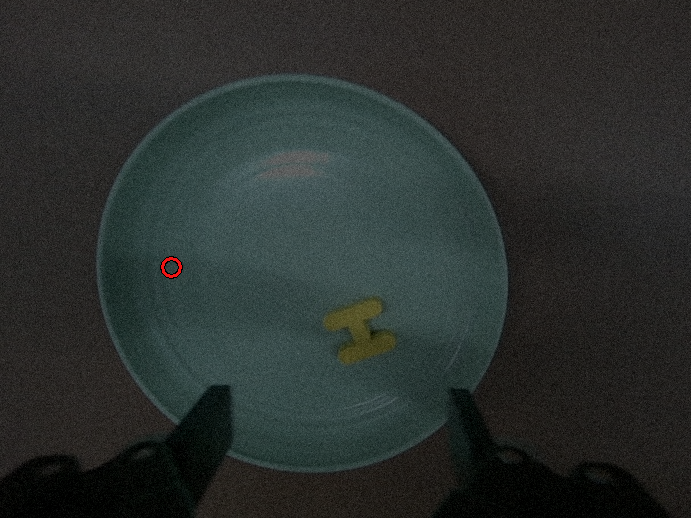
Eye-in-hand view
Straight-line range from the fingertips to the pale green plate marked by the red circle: 12.9cm.
